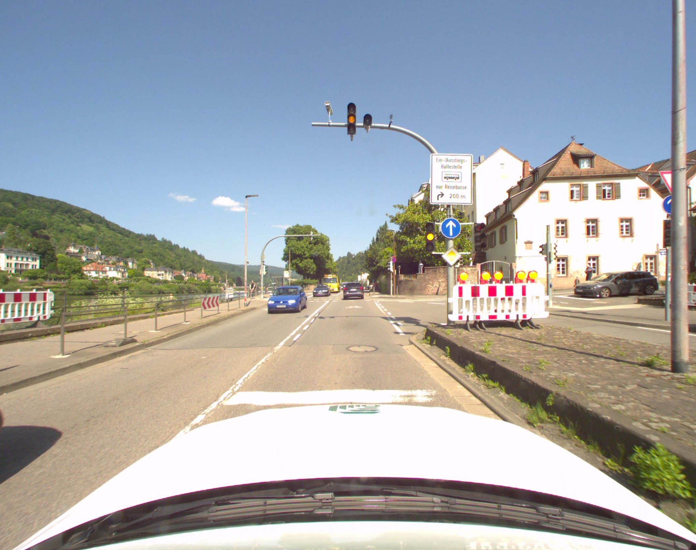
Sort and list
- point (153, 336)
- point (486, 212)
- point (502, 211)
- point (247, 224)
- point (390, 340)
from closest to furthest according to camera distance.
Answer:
point (390, 340), point (153, 336), point (247, 224), point (502, 211), point (486, 212)

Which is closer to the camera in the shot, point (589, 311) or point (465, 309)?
point (589, 311)

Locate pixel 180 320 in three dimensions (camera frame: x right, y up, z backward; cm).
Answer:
(-651, -174, -1227)

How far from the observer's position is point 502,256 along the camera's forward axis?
30361mm

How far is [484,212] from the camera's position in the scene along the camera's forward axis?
38.3 meters

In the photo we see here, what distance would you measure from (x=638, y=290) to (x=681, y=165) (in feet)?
63.5

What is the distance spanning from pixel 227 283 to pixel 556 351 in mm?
23801

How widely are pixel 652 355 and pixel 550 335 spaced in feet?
7.06

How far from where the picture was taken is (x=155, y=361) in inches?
254

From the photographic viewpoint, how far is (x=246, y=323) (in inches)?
484

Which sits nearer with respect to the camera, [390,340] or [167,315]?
[390,340]

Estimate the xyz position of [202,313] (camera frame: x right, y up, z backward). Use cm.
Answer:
(-678, -179, -1471)

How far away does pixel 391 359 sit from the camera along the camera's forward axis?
6.25 m

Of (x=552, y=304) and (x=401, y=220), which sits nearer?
(x=552, y=304)

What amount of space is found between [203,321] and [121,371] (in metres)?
6.55

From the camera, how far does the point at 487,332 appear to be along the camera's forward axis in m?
6.74

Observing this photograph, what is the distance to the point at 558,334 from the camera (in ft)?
20.3

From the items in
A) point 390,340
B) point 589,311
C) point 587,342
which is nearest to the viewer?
point 587,342

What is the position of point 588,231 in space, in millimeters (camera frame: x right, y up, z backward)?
(22482, 4022, -29540)

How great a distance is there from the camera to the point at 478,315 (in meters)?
7.38

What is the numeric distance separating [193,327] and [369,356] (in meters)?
7.51

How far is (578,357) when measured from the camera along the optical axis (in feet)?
14.4

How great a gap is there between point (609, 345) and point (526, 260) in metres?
24.2
